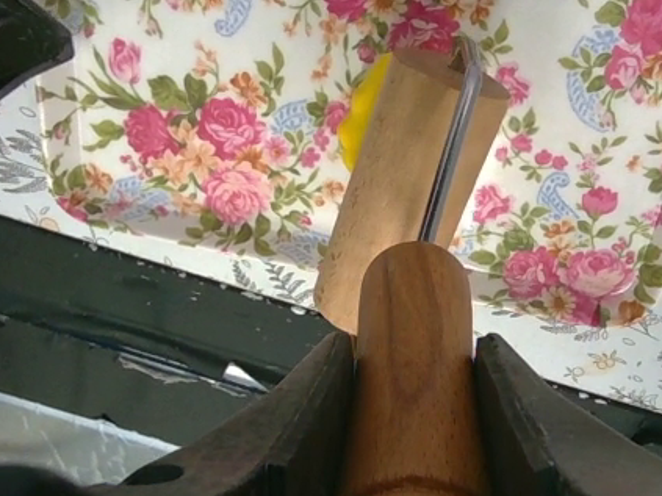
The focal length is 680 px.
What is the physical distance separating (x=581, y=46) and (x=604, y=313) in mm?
124

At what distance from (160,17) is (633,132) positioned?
21.1 cm

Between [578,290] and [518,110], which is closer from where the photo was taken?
[518,110]

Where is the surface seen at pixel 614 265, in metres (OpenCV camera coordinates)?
(0.134, 0.008, 0.305)

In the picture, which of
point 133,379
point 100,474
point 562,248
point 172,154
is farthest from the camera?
point 100,474

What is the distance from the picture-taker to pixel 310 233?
0.337 meters

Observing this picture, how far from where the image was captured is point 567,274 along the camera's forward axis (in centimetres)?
31.4

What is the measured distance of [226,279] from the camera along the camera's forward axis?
0.364 m

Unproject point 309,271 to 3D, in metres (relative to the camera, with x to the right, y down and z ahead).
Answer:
(-0.010, 0.012, 0.341)

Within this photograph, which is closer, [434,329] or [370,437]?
[370,437]

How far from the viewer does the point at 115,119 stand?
0.336 m

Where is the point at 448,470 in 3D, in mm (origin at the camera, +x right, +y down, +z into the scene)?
(18, 34, 102)

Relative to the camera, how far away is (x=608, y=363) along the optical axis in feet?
1.090

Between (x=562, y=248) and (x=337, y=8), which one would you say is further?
(x=562, y=248)

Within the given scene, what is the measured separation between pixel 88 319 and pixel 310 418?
0.328m

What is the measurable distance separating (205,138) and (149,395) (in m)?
0.166

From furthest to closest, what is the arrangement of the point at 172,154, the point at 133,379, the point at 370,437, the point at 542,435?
the point at 133,379, the point at 172,154, the point at 370,437, the point at 542,435

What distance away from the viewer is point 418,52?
8.34 inches

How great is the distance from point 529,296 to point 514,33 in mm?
123

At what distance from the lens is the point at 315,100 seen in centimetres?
30.6

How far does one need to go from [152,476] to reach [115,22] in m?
0.279

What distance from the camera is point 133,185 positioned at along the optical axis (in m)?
0.350

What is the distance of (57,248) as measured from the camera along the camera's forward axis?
1.252 ft
